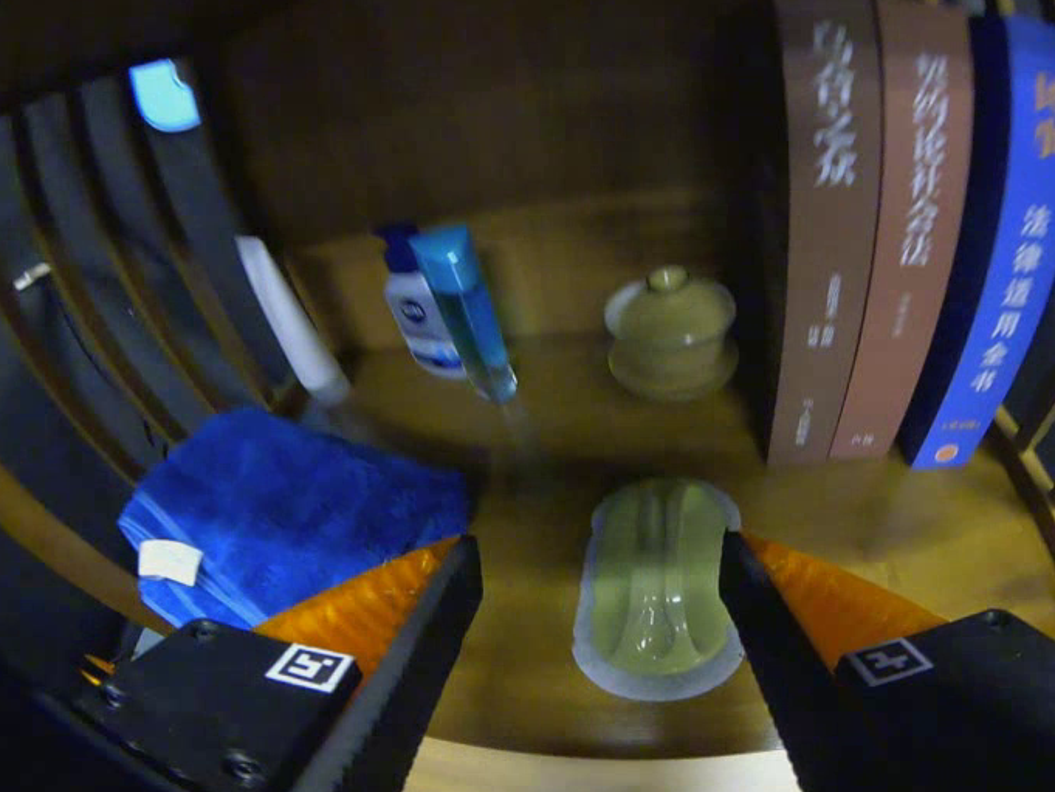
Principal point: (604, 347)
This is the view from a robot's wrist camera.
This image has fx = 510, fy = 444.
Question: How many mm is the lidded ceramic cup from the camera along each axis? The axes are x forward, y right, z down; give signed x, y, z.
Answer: 293, 40, -8

